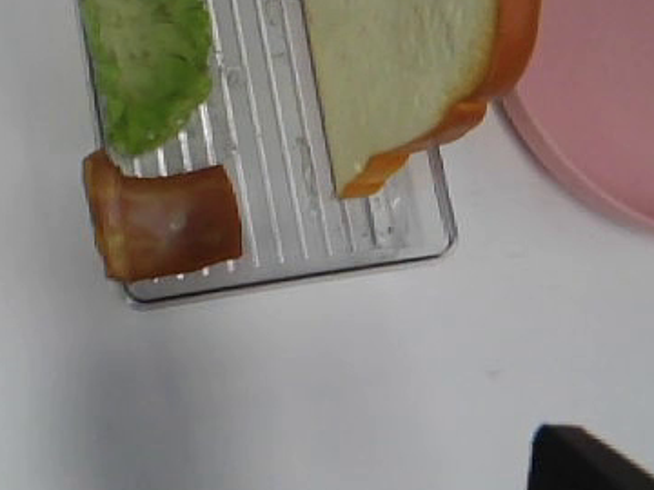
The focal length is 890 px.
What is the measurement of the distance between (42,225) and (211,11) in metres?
0.12

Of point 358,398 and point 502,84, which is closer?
point 502,84

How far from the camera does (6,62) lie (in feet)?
1.22

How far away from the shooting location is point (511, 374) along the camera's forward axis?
406 millimetres

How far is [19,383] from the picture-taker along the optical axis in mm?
349

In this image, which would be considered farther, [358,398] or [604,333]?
[604,333]

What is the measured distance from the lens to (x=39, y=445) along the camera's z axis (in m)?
0.35

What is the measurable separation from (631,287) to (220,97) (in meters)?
0.21

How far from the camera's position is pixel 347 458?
0.38 metres

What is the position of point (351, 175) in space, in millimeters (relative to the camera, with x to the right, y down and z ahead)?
(10, -29, 379)

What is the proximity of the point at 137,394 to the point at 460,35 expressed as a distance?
18.7 centimetres

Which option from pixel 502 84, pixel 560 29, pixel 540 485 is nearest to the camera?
pixel 540 485

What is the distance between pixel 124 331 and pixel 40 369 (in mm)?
37

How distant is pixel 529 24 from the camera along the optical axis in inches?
11.37

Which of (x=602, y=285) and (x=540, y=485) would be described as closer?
(x=540, y=485)

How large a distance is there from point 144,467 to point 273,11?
0.21m

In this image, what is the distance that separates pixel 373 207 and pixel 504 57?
0.12 metres

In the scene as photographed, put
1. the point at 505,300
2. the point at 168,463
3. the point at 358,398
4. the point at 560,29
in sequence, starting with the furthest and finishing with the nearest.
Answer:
the point at 560,29 → the point at 505,300 → the point at 358,398 → the point at 168,463

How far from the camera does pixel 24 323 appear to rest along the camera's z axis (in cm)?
35.4

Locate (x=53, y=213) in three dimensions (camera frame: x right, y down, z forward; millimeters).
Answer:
(-114, -13, 365)

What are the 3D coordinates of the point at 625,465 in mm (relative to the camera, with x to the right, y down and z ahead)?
(34, 26, 108)

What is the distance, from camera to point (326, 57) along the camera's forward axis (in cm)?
39.2

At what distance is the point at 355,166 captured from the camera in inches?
14.76
